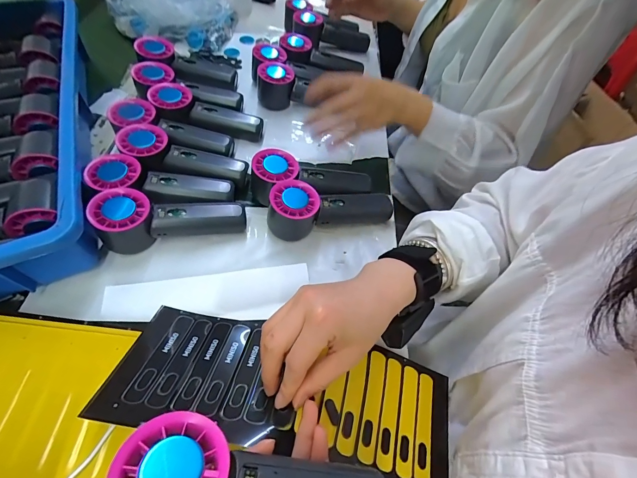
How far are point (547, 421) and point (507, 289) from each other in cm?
11.6

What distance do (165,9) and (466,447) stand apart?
2.608ft

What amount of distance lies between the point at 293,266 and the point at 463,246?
0.18m

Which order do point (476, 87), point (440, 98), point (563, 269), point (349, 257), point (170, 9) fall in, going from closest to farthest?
point (563, 269) → point (349, 257) → point (476, 87) → point (440, 98) → point (170, 9)

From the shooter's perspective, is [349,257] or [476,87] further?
[476,87]

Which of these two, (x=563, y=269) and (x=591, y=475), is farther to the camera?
(x=563, y=269)

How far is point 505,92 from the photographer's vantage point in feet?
1.51

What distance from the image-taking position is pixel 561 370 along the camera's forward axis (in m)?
0.20

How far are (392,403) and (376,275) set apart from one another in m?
0.12

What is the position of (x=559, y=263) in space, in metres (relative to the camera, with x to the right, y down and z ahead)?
(0.187, 0.019, 0.249)

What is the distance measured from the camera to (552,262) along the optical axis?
253 mm

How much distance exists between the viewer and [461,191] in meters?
0.49

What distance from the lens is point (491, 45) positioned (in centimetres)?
44.0

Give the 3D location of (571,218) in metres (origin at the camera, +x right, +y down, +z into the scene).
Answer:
(0.189, -0.015, 0.239)

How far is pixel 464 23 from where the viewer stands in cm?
47.7

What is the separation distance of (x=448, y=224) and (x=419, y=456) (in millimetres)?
210

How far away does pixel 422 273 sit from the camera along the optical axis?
11.24 inches

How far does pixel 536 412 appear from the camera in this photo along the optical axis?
0.680 ft

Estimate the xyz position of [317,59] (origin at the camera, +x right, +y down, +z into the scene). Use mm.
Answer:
(-1, -319, 572)

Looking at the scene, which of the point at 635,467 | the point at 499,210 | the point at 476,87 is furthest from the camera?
the point at 476,87

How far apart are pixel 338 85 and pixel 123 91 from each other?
0.37 meters

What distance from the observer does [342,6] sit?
0.57 m

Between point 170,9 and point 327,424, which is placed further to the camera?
point 170,9
